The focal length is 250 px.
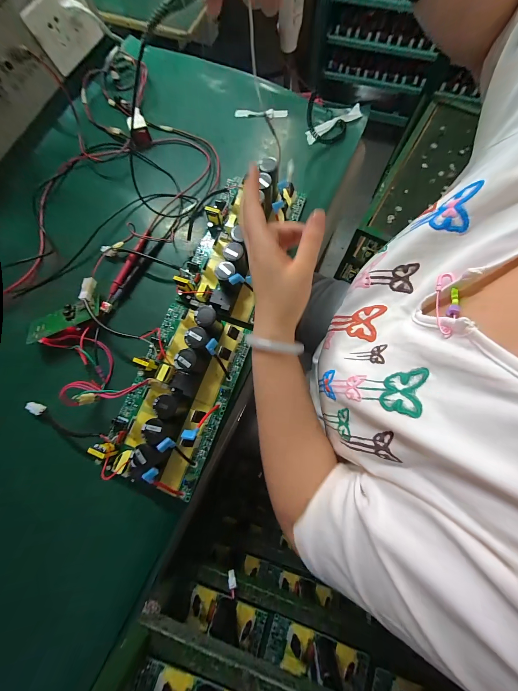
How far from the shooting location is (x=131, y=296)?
38.7 cm

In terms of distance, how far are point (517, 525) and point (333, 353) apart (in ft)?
0.549

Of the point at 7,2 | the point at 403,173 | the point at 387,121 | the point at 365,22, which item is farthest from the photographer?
the point at 387,121

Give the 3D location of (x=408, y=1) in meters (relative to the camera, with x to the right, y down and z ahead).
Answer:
(0.144, -0.331, 0.238)

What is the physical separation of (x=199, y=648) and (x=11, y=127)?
0.788 metres

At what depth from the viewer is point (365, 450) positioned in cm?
20.0

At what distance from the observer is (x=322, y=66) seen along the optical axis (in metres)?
1.042

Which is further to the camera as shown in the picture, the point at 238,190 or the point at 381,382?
the point at 238,190

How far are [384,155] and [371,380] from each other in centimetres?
143.4

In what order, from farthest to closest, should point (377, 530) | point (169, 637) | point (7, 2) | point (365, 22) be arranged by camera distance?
1. point (365, 22)
2. point (7, 2)
3. point (169, 637)
4. point (377, 530)

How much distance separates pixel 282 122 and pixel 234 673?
779 mm

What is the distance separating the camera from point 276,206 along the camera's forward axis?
1.192ft

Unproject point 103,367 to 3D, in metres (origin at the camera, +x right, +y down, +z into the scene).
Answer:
(-0.228, 0.032, 0.364)

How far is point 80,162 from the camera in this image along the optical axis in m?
0.430

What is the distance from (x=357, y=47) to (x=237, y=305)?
133.5cm

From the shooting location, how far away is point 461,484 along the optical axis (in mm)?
141

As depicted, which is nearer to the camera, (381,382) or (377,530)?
(377,530)

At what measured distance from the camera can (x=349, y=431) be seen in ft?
0.729

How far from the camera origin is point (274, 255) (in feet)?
0.760

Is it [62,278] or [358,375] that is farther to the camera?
[62,278]

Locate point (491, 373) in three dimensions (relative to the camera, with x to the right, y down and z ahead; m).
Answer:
(0.136, 0.016, 0.144)

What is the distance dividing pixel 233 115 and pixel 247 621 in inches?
32.68

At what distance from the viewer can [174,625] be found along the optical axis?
280 millimetres
